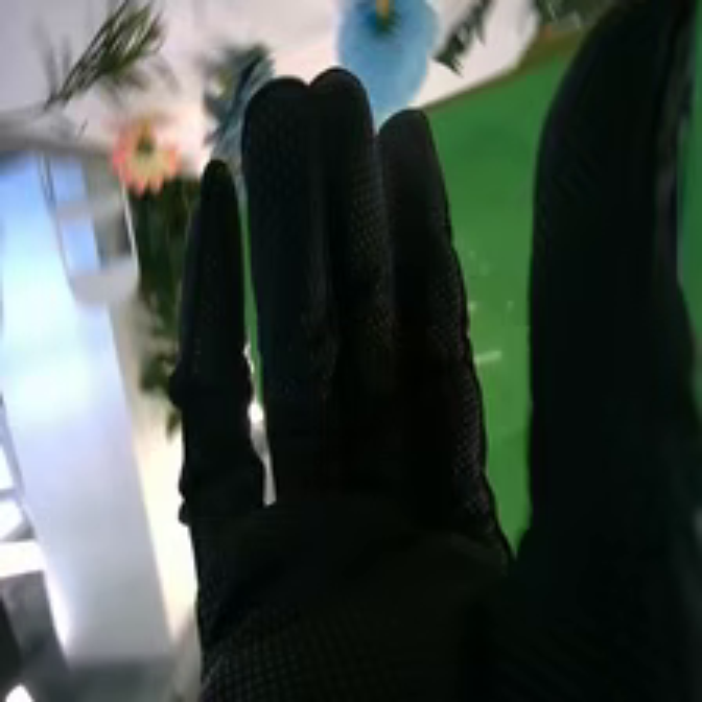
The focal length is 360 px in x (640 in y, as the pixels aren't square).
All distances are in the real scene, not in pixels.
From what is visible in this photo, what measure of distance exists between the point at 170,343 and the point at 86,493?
2.853ft

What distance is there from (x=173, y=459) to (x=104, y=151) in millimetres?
3082

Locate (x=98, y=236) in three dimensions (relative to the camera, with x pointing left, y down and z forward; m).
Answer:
(1.792, -0.442, 2.461)

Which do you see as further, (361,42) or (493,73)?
(493,73)

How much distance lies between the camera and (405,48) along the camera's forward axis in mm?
176

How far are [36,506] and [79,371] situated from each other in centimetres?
75.2

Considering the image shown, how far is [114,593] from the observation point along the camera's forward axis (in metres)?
2.752

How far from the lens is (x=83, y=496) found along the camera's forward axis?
2.668 m

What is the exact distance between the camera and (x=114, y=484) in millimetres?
2649

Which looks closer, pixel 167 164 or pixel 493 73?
pixel 167 164

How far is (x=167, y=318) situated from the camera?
2779 millimetres

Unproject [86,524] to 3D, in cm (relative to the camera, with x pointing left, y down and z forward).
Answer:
(206.0, 76.3, 269.5)

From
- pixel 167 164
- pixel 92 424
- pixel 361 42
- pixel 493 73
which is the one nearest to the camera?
pixel 361 42

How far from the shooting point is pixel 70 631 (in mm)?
2808

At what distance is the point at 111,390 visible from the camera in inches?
100.96

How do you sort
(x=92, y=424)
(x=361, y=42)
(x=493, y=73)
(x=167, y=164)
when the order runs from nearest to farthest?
1. (x=361, y=42)
2. (x=167, y=164)
3. (x=493, y=73)
4. (x=92, y=424)

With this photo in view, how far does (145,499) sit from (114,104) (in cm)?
296.8

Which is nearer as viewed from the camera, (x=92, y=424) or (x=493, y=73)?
(x=493, y=73)

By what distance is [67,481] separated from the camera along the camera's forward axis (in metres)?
2.659

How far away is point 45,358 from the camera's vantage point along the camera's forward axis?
254.9 centimetres

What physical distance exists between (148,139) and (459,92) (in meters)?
0.310

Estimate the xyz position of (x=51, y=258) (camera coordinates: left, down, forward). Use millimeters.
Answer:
(2124, -356, 2462)

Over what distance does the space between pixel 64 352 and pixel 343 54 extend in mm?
3156
